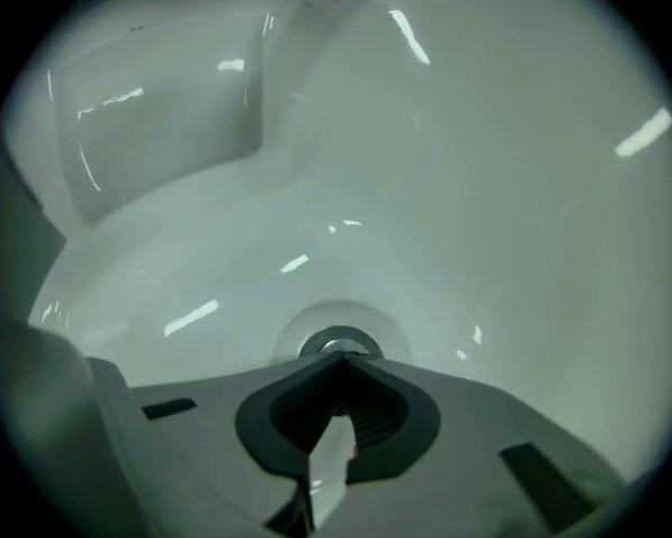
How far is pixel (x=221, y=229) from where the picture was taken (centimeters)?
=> roughly 32.5 centimeters
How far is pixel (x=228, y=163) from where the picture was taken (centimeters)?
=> roughly 31.9 centimeters
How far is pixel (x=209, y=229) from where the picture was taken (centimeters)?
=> roughly 31.7 centimeters
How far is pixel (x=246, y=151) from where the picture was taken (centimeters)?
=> roughly 32.5 centimeters
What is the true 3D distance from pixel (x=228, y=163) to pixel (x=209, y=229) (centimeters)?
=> roughly 16.0 centimeters
